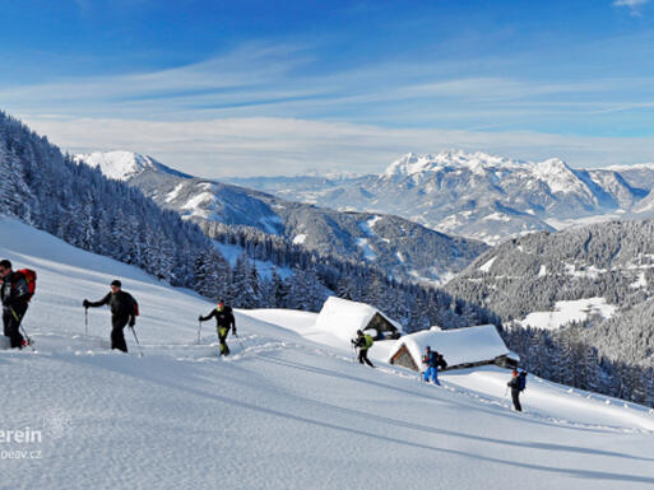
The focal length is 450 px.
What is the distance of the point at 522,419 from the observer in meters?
15.9

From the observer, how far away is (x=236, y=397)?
11014mm

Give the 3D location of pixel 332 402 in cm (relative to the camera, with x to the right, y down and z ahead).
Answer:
(20, 429, 1239)

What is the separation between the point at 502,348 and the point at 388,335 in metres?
13.1

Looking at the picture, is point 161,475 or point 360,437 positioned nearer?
point 161,475

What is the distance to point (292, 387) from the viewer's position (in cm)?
1312

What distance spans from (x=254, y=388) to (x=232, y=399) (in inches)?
51.5

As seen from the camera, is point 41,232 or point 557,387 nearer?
point 557,387

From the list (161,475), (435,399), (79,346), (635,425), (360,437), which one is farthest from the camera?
(635,425)

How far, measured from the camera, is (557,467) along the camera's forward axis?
9782 mm

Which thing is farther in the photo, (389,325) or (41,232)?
(41,232)

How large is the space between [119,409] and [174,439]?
1.34 m

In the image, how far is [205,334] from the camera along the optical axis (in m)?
20.2

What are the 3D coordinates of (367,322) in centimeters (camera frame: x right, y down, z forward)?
(466, 849, 4929)

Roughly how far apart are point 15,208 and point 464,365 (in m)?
74.2

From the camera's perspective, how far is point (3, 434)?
6.91 m

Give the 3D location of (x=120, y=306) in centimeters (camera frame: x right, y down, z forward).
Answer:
(-556, 168, 1322)

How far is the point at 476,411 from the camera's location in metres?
15.1

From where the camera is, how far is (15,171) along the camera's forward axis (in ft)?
262

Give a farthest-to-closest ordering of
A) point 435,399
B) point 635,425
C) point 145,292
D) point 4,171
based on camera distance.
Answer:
point 4,171
point 145,292
point 635,425
point 435,399

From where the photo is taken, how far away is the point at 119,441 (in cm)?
735

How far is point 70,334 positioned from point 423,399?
11.4 m

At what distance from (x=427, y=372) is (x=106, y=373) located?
1941 centimetres
